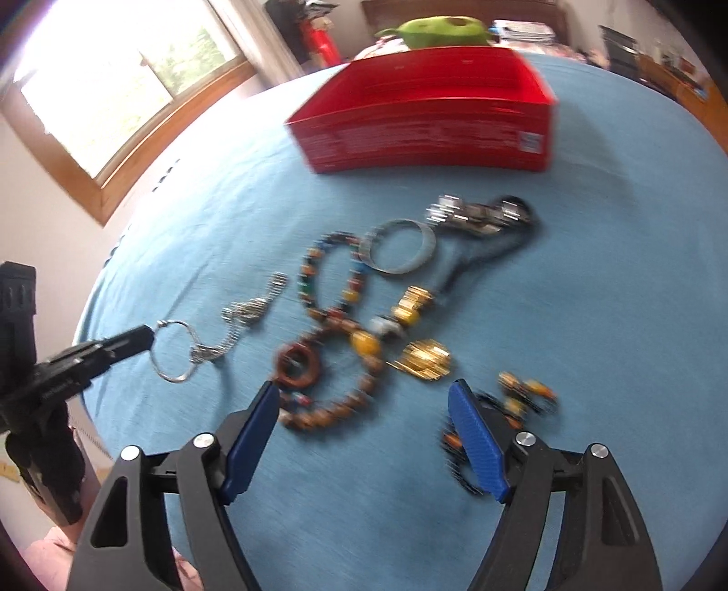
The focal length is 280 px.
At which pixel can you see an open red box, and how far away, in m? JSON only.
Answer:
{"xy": [423, 118], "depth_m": 0.188}

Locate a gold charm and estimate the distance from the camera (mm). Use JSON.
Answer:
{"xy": [423, 359], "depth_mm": 158}

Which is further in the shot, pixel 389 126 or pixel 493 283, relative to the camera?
pixel 389 126

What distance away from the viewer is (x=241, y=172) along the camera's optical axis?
357 millimetres

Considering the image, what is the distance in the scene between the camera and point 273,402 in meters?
0.10

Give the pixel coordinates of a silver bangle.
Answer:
(396, 246)

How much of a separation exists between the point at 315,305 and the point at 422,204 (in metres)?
0.12

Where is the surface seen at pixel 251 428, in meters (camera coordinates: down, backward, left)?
(0.038, -0.080, 0.037)

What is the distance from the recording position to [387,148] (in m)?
0.23

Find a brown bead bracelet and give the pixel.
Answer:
(328, 400)

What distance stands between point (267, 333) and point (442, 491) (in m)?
0.17

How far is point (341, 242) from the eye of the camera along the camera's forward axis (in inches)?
8.75

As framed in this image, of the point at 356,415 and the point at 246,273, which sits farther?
the point at 246,273

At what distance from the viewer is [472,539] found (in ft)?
0.35

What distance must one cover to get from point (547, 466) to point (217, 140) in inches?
30.58

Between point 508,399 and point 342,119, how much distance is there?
0.25 meters

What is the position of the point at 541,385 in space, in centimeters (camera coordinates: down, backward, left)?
(4.2, -13.1, -10.0)

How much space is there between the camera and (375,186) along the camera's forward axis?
241 millimetres

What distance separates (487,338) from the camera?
0.507 ft

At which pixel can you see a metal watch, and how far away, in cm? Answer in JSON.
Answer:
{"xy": [478, 214], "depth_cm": 18.1}

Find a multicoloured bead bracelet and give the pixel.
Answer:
(328, 277)

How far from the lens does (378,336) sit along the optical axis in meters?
0.17
